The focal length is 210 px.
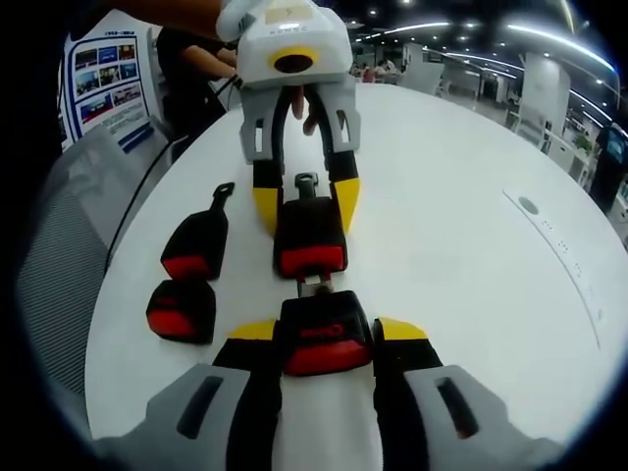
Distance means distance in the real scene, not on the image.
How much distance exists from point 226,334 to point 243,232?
0.106 m

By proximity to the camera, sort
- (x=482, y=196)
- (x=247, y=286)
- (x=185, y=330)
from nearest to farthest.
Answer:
1. (x=185, y=330)
2. (x=247, y=286)
3. (x=482, y=196)

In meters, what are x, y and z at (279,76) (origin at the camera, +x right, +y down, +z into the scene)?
(-0.027, -0.102, 0.106)

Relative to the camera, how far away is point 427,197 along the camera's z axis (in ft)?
0.740

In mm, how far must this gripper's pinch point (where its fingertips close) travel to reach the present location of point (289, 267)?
49

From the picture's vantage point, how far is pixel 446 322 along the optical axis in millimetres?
121

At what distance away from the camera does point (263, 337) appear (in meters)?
0.086

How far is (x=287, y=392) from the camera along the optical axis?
97mm

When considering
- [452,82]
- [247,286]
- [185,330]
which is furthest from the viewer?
[452,82]

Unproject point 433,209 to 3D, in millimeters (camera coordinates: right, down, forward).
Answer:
(128, -26, 210)

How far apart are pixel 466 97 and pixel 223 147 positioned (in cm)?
573.1

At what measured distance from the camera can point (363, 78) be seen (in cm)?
358.2

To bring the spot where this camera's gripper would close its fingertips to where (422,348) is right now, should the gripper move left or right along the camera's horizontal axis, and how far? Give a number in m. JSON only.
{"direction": "right", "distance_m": 0.041}

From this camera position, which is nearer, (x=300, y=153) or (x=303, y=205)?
(x=303, y=205)

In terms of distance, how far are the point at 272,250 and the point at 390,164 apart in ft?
0.708

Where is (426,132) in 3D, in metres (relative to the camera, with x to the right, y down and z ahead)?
(0.236, -0.220, 0.380)

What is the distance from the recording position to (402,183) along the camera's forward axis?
9.72 inches

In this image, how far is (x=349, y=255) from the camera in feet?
0.566

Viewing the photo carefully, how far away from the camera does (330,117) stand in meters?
0.145

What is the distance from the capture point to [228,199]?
245 mm

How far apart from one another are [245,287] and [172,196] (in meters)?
0.238

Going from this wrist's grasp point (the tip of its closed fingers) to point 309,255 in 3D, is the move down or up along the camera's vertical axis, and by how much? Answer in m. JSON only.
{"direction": "up", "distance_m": 0.046}

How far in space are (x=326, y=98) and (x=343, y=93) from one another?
15mm

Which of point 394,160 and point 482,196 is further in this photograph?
point 394,160

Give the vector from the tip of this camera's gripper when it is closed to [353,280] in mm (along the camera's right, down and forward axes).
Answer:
(22, -25, 30)

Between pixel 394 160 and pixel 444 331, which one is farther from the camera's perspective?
pixel 394 160

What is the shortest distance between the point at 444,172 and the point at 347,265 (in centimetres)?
23.7
